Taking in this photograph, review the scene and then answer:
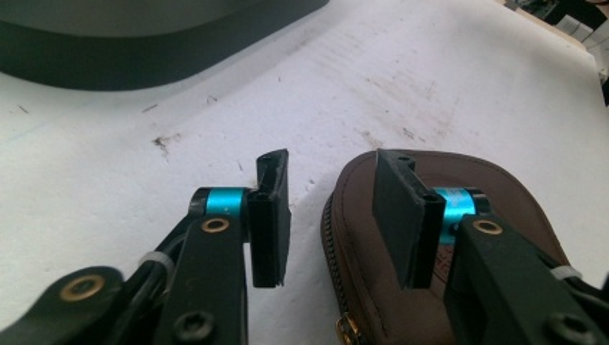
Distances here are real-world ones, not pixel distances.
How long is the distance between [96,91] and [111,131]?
27 mm

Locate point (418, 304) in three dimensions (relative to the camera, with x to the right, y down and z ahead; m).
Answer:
(0.034, 0.039, 0.092)

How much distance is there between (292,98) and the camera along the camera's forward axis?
7.42 inches

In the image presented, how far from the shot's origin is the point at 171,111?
6.16 inches

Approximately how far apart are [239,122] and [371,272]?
10.5cm

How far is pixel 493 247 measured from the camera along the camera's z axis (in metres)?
0.06

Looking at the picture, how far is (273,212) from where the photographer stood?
74 mm

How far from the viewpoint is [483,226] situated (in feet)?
0.23

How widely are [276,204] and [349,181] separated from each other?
0.05m

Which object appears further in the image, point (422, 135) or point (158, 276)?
point (422, 135)

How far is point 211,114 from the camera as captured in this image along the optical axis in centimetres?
16.3

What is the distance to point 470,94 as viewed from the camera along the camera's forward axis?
0.26m

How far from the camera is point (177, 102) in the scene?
161 mm

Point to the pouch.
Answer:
[496, 187]

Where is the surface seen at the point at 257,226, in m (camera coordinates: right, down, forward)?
(-0.011, 0.013, 0.076)

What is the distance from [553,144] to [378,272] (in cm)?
23.7

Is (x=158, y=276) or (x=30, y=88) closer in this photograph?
(x=158, y=276)

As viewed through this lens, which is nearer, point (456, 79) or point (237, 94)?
point (237, 94)
